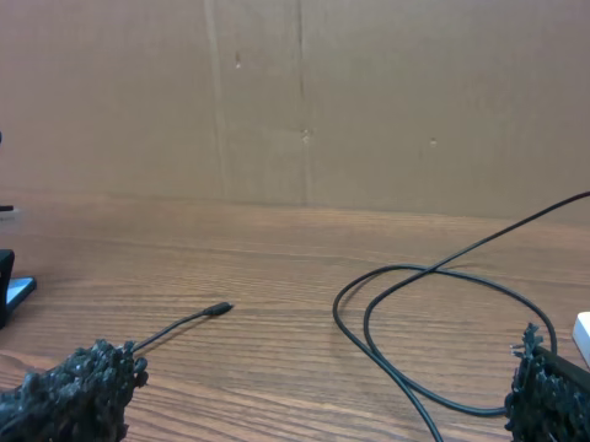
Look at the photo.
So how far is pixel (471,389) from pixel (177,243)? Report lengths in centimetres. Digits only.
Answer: 41.4
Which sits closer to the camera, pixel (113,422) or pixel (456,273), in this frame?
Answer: pixel (113,422)
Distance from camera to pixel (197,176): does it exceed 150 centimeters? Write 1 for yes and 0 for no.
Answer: 0
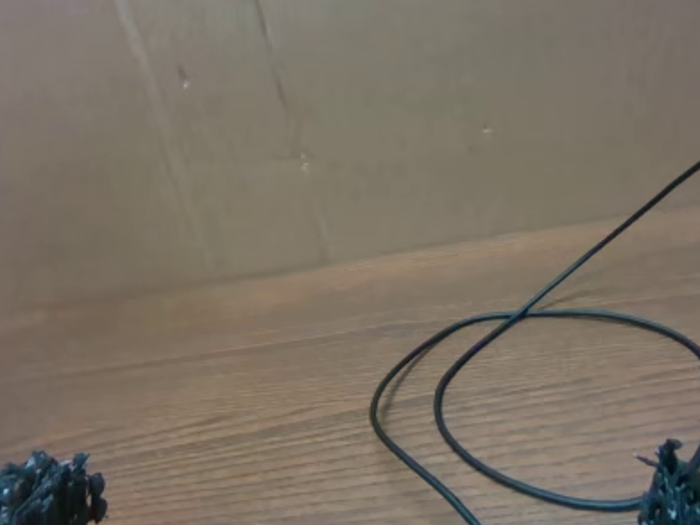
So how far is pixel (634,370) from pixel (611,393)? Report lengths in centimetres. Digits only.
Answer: 2.9
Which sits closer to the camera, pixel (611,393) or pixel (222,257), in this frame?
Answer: pixel (611,393)
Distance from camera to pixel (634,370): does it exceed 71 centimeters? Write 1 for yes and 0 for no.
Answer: 0
